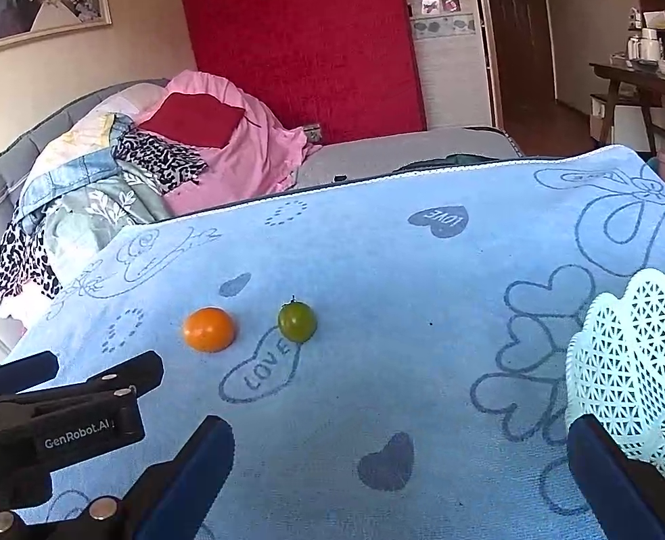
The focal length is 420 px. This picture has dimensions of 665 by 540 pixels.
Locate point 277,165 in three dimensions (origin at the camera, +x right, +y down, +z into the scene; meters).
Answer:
(-0.279, -0.511, 1.985)

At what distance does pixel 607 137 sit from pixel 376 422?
2886mm

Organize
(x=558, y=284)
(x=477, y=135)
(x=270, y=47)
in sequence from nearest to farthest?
(x=558, y=284) < (x=477, y=135) < (x=270, y=47)

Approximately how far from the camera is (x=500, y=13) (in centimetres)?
431.2

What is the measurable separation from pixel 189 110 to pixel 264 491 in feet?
6.491

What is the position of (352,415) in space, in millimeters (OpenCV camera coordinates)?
(11, 89, 243)

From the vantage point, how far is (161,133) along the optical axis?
1675 millimetres

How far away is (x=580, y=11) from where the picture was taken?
120.09 inches

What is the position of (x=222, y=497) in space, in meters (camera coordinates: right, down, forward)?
(-0.069, 0.130, 0.211)

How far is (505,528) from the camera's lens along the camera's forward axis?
0.154 metres

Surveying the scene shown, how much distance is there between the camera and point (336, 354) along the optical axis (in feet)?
0.960

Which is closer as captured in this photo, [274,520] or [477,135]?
[274,520]

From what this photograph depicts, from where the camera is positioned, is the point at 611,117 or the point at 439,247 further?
the point at 611,117

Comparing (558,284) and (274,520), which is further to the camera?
(558,284)

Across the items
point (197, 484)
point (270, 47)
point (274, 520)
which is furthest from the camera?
point (270, 47)

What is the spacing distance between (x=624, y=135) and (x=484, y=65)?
1.310 meters

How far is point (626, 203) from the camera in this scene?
0.353m

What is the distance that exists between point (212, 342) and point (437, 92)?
10.846 feet

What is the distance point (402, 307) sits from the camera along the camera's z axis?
12.48 inches

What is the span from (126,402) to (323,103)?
3211 mm

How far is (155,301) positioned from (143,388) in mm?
252

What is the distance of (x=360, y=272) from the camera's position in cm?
37.4

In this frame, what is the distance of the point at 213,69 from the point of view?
316.2cm
